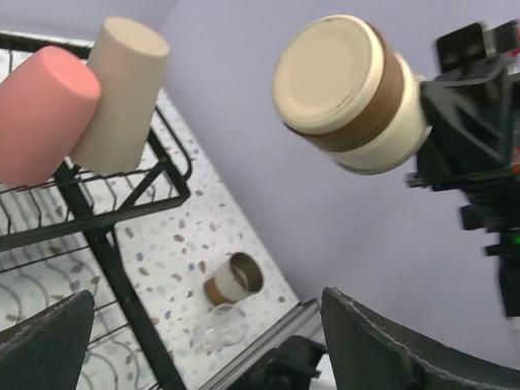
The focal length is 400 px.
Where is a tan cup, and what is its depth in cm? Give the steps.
Location: (238, 278)
Opposite edges: (212, 303), (256, 263)
Apparent size = √((256 - 212)² + (303 - 263)²) = 59 px
Actual size ≈ 10.2 cm
Depth = focal length · actual size / apparent size = 400 · 10.2 / 59 = 69.2 cm
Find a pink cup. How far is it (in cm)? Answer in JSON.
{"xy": [27, 125], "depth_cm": 30.2}
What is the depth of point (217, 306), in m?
0.681
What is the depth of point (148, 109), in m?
0.379
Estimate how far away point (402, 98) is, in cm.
22.2
